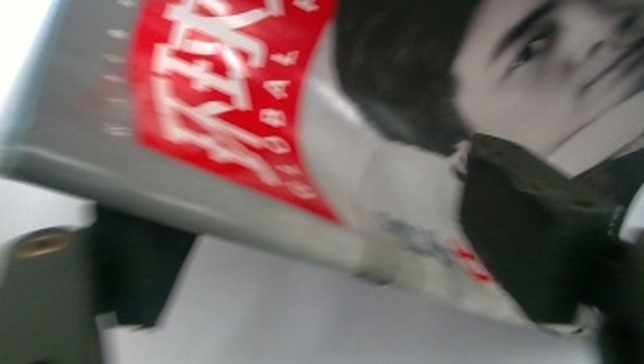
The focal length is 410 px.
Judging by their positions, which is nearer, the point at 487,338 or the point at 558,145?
the point at 558,145

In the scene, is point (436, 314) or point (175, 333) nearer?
point (175, 333)

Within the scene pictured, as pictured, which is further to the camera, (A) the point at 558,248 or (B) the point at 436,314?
(B) the point at 436,314

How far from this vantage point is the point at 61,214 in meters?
0.207

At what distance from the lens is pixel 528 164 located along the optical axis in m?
0.094

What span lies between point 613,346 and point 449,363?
0.143 metres

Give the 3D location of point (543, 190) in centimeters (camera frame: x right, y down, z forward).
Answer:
(4.5, 0.2, 8.4)

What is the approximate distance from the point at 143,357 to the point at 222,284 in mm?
46

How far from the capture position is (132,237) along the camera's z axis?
0.067m

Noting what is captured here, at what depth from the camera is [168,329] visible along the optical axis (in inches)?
7.35

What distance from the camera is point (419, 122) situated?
143 millimetres

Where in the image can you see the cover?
[284,109]

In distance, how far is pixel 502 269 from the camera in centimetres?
9.3

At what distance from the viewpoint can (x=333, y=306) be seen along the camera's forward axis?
0.205 meters

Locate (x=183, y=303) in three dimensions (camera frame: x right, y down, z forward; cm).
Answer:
(-6.6, 5.8, 19.4)

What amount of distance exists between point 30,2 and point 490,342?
0.385 m

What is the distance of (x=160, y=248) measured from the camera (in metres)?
0.069
